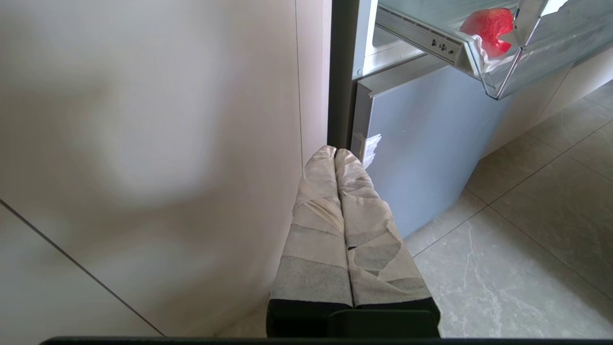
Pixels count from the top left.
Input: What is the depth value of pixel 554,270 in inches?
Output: 43.9 inches.
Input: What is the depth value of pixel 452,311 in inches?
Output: 40.8 inches.
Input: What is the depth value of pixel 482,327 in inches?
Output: 39.4 inches.
